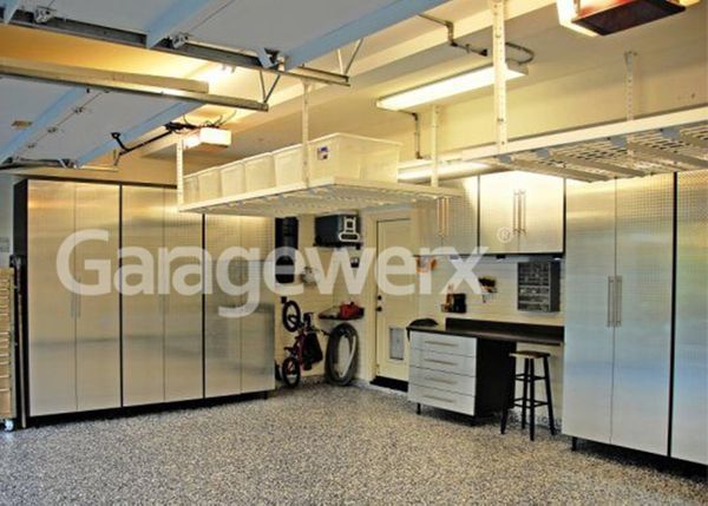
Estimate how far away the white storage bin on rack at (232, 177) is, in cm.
547.1
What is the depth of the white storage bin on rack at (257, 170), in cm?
507.8
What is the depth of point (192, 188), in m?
6.242
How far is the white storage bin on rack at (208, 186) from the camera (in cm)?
587.5
